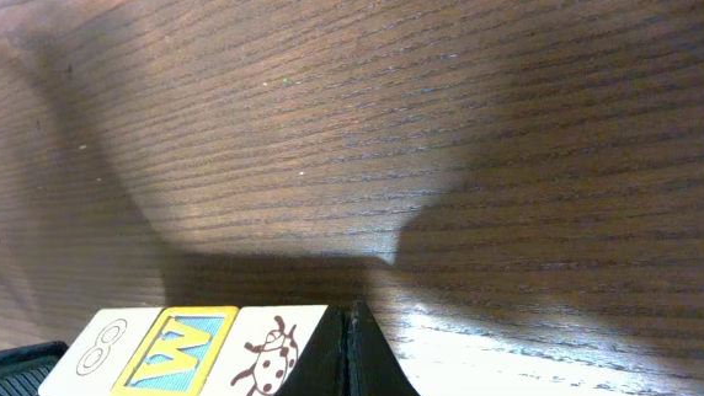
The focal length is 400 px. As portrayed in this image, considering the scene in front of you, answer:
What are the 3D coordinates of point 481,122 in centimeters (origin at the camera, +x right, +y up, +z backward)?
(3.2, 1.9, -9.9)

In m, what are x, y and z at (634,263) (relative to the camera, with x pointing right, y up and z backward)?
(0.062, -0.014, -0.089)

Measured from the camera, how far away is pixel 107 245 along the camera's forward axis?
17.2 cm

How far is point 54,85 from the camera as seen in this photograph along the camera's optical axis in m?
0.177

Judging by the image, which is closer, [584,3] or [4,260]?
[584,3]

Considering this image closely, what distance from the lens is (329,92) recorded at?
11.6 centimetres

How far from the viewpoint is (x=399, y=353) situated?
11.6 cm

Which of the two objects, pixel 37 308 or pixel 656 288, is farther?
pixel 37 308

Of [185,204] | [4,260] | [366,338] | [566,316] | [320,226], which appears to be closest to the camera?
[366,338]

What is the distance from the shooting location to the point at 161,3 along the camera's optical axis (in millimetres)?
142

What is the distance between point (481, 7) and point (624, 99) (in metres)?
0.038

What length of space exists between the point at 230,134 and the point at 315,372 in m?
0.093

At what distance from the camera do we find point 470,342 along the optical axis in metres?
0.107

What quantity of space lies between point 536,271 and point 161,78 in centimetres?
14.0

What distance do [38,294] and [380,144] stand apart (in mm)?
207

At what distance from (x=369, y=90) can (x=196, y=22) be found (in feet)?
0.235

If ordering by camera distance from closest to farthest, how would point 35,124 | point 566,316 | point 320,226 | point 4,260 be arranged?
1. point 566,316
2. point 320,226
3. point 35,124
4. point 4,260

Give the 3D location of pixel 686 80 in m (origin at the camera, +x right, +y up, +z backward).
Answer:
(0.067, 0.024, -0.081)

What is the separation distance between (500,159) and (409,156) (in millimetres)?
23

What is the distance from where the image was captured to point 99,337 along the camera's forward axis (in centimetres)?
12.1

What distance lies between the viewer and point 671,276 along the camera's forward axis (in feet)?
0.283

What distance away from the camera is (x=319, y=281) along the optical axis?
0.125 metres
